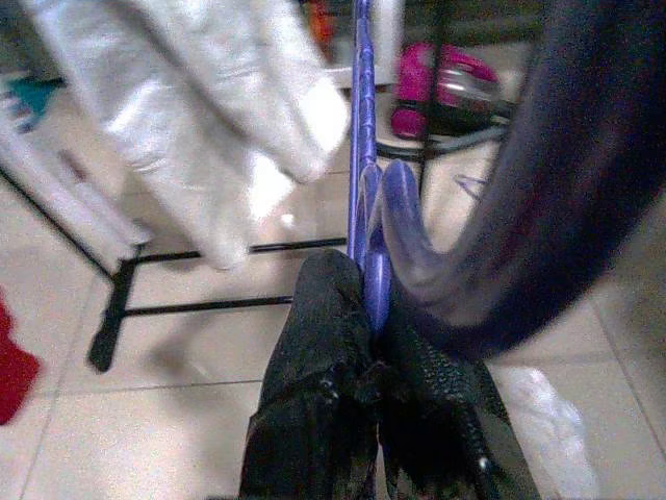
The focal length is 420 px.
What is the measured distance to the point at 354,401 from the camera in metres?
0.058

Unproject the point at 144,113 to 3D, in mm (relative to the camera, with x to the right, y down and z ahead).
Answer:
(-175, -128, 403)

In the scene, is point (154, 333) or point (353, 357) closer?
point (353, 357)

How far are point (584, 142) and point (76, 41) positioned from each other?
0.402 meters

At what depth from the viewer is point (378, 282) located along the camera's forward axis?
7.7 cm

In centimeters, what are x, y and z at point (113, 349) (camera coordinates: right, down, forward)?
(-44.5, 20.9, 88.3)

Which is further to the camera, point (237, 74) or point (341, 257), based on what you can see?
point (237, 74)

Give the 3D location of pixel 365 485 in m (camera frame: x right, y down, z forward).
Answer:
(0.005, 0.034, 0.061)

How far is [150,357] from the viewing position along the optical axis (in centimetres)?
86.6

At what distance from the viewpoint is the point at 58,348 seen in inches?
35.45

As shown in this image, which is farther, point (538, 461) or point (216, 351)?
point (216, 351)

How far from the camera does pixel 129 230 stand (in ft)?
2.795

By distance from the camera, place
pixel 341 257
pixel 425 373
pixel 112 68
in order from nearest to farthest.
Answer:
pixel 425 373 → pixel 341 257 → pixel 112 68

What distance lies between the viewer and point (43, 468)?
77.3 centimetres

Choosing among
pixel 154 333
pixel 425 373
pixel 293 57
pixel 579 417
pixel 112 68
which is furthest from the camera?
pixel 154 333

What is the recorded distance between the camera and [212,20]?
41.4 cm

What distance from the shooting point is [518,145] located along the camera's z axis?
5.8 centimetres

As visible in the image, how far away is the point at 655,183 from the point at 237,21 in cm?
46.9

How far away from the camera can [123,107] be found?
0.392 m

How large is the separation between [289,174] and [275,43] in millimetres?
168

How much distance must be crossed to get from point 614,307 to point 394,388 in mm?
951

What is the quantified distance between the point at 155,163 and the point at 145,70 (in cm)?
8.9
